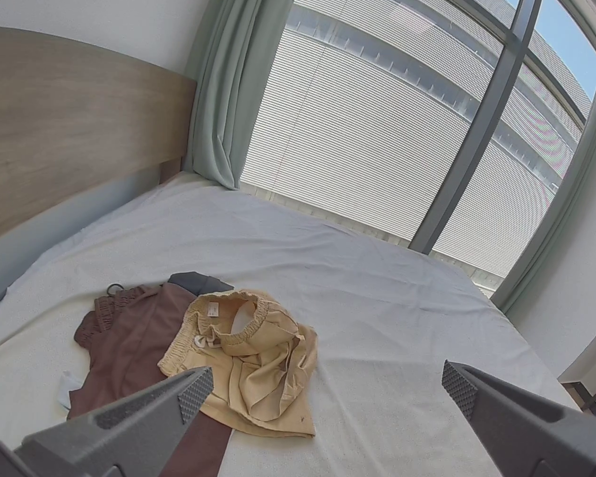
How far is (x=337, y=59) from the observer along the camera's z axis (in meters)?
1.119

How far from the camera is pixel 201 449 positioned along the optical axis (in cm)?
26.3

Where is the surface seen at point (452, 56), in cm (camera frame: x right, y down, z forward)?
(91.3, -113.3, 110.6)

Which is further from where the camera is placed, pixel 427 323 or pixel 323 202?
pixel 323 202

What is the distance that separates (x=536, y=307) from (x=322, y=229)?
1874 mm

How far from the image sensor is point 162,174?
43.93 inches

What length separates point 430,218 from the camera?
5.019 ft

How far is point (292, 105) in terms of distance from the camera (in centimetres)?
121.7

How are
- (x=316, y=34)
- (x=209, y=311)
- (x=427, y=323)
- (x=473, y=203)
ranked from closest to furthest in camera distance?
(x=209, y=311), (x=427, y=323), (x=316, y=34), (x=473, y=203)

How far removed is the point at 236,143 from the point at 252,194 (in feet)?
1.036

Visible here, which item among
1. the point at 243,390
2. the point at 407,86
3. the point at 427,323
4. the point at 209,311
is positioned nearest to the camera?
the point at 243,390

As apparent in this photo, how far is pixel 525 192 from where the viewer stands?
1.373m

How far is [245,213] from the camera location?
107.4 centimetres

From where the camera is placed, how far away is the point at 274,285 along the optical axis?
0.697 meters

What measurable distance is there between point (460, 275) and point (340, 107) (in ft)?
4.353

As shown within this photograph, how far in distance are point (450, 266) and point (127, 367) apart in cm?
182.9

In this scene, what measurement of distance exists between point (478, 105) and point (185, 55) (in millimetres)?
1741

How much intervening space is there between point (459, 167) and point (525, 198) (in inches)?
27.55

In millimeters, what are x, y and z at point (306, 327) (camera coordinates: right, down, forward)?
(17, 200, 528)

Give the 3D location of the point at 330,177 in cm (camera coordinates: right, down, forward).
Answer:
(18.5, -36.3, 140.8)

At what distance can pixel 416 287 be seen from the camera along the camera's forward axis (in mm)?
1007

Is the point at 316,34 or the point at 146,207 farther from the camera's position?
the point at 316,34

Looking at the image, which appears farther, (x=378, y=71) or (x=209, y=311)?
(x=378, y=71)
